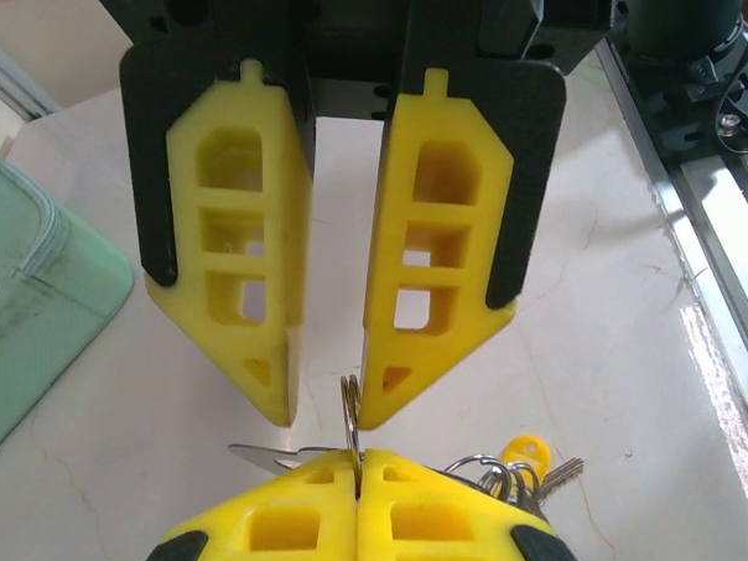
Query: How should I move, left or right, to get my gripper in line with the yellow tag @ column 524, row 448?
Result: right
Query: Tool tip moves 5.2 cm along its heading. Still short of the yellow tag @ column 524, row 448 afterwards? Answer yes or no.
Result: yes
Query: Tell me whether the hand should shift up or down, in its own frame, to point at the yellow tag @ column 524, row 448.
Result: down
